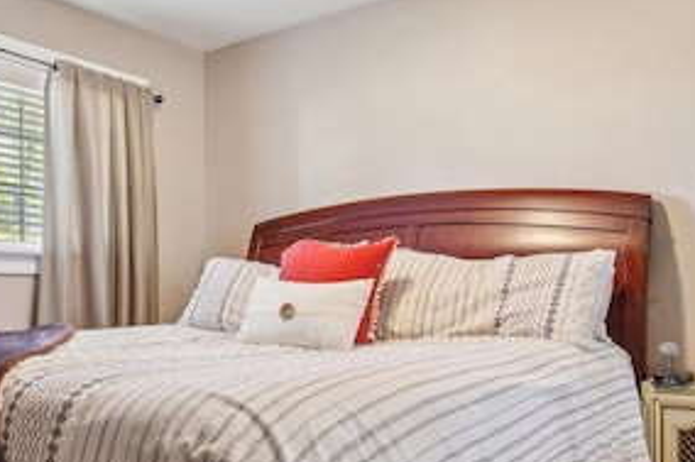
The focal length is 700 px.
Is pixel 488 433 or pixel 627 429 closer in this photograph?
pixel 488 433

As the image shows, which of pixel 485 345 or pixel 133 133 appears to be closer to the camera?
pixel 485 345

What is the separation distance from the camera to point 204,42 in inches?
161

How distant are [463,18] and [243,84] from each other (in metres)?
1.31

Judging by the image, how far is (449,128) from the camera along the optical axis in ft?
11.0

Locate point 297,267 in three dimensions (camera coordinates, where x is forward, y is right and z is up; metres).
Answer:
(2.63, -0.20, -0.14)

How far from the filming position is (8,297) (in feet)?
9.79

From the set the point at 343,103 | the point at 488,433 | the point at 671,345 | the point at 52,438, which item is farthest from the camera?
the point at 343,103

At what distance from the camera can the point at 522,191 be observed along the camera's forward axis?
10.1 feet

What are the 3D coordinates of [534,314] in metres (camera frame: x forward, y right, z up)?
(2.49, 0.61, -0.29)

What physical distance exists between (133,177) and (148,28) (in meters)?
0.86

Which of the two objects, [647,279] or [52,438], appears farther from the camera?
[647,279]

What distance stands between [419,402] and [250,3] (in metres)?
2.72

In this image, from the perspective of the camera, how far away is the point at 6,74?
311 centimetres

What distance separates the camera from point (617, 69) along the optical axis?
3.02 m

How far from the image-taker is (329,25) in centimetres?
378

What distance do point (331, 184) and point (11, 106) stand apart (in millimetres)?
1607

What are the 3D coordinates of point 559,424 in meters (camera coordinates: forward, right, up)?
(1.85, 0.52, -0.50)

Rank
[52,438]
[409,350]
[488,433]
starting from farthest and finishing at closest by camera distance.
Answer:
[409,350]
[488,433]
[52,438]

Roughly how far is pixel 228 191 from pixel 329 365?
2.58 m

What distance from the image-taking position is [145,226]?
3560 mm

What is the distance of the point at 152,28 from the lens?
12.5 feet

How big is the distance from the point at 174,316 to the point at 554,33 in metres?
2.36
